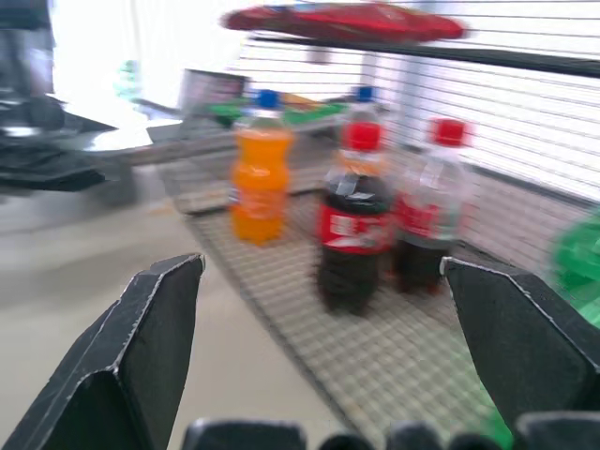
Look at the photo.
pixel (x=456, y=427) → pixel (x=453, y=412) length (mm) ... 11
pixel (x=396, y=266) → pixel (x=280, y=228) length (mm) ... 139
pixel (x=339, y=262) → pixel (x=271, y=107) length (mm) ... 166
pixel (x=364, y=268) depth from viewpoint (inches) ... 11.4
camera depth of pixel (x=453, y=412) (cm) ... 24.6
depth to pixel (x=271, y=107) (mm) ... 355
